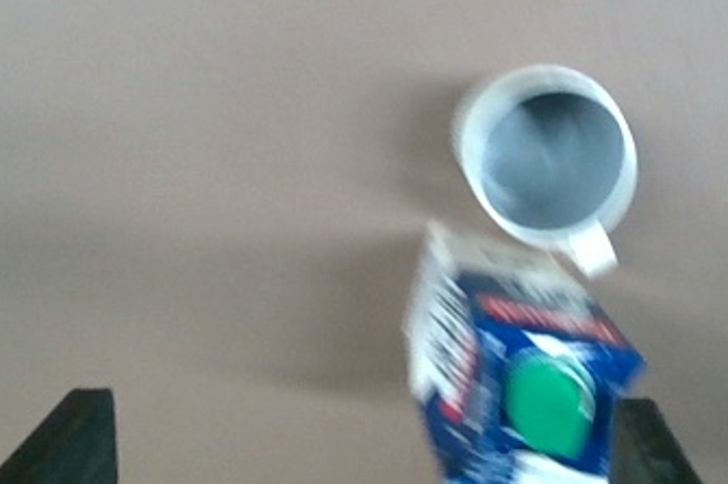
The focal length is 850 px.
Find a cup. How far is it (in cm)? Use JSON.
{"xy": [544, 155], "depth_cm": 50.7}
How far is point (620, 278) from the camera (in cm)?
51.4
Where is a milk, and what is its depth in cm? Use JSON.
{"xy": [522, 396], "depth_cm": 30.7}
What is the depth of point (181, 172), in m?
0.497
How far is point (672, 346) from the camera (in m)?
0.519
